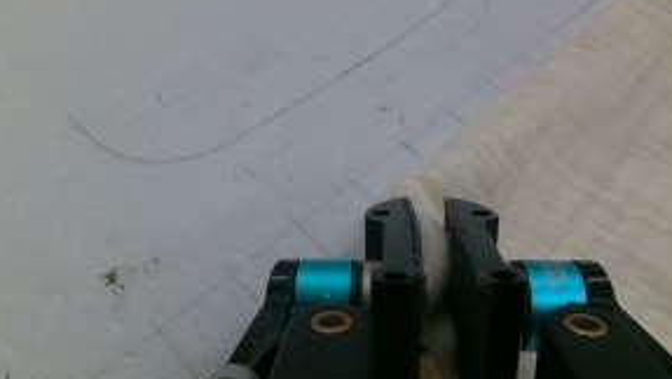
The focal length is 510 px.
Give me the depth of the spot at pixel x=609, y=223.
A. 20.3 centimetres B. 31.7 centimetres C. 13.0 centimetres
C

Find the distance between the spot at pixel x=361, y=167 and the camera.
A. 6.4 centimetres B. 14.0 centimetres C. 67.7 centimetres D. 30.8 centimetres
B

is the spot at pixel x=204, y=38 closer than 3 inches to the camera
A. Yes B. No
B

